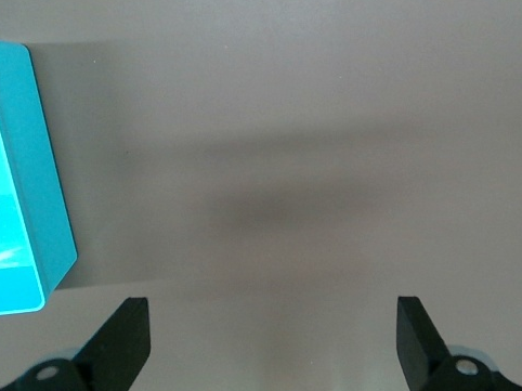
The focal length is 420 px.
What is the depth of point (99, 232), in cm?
58.3
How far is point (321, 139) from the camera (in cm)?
56.0
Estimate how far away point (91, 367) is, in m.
0.113
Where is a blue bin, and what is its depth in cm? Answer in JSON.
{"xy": [12, 240], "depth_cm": 57.7}
